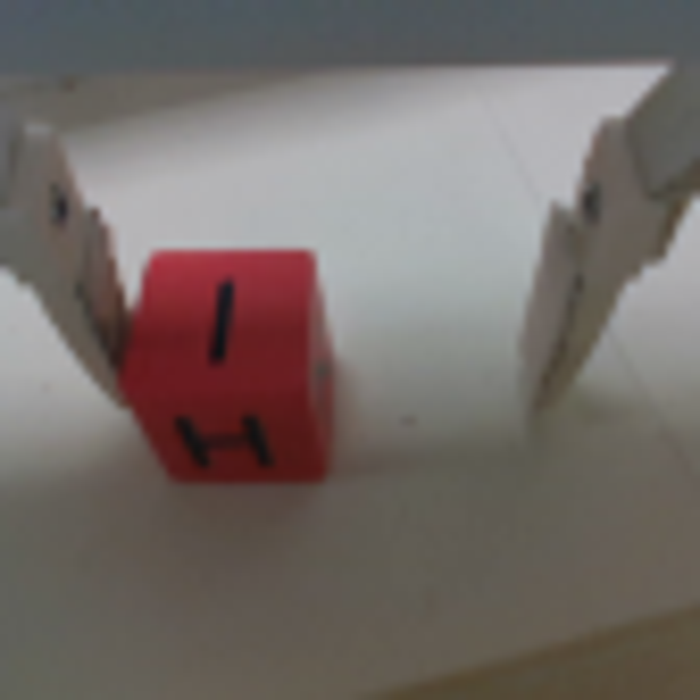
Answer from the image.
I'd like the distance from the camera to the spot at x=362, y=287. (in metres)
approx. 0.21 metres
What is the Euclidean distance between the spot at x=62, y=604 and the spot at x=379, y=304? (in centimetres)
approx. 10 centimetres
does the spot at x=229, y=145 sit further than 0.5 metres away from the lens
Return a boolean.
false
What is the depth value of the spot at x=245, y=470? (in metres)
approx. 0.18 metres
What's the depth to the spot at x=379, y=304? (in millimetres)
approx. 210 millimetres
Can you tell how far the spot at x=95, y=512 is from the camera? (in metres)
approx. 0.18 metres
